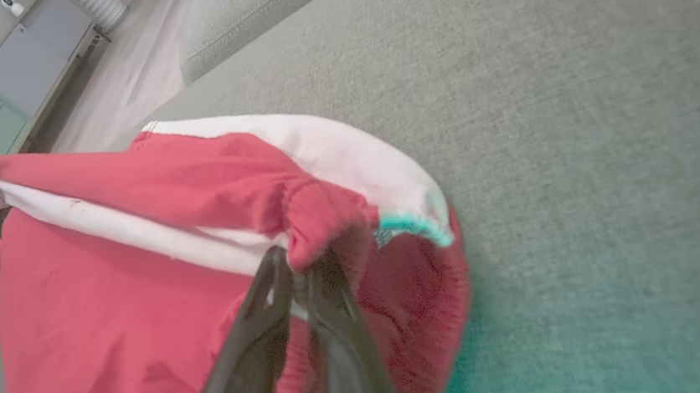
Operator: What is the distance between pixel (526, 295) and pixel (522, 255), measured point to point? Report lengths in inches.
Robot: 0.5
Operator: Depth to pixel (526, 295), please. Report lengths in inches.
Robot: 4.5
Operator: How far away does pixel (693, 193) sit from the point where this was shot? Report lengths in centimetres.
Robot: 10.9
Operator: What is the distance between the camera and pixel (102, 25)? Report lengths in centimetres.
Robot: 290.3
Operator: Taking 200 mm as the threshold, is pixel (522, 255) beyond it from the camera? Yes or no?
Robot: no
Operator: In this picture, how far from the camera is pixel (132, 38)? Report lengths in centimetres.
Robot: 239.5
